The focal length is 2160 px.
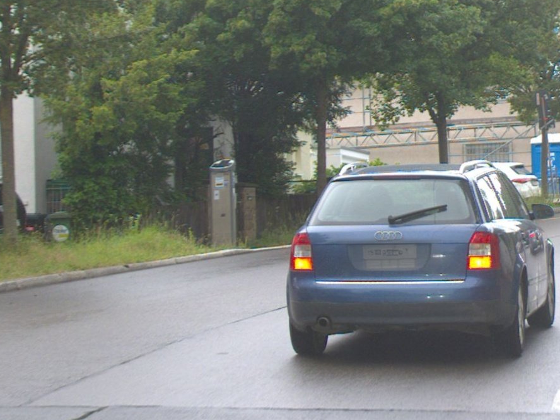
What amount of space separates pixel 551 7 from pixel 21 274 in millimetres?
23209

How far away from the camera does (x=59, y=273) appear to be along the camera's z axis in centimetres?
2661

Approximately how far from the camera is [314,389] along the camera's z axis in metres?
13.7

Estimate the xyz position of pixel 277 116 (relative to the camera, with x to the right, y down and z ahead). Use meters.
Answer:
(-0.05, -1.80, 41.94)

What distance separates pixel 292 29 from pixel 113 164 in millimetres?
4146

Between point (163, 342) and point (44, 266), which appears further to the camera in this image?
point (44, 266)

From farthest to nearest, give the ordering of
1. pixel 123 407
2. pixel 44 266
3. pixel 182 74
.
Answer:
1. pixel 182 74
2. pixel 44 266
3. pixel 123 407

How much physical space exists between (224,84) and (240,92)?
763 millimetres

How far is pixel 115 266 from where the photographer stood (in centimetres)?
2851

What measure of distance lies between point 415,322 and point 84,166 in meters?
24.8

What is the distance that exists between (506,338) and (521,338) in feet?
0.39

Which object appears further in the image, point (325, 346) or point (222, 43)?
point (222, 43)

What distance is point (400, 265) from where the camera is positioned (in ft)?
48.8

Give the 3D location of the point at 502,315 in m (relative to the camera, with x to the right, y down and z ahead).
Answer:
(1.54, 0.73, 14.88)

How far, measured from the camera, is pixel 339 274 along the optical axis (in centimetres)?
1496

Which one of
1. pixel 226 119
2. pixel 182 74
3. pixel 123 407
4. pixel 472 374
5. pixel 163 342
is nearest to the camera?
pixel 123 407

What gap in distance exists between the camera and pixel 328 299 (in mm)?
14953

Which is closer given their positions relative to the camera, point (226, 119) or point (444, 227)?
point (444, 227)

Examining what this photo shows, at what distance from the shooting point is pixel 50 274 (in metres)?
26.5

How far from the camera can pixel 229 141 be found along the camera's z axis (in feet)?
156

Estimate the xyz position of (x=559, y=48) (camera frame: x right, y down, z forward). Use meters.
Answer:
(6.62, -3.81, 51.06)

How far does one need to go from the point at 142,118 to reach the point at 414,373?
2480 centimetres

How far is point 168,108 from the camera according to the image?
127 feet
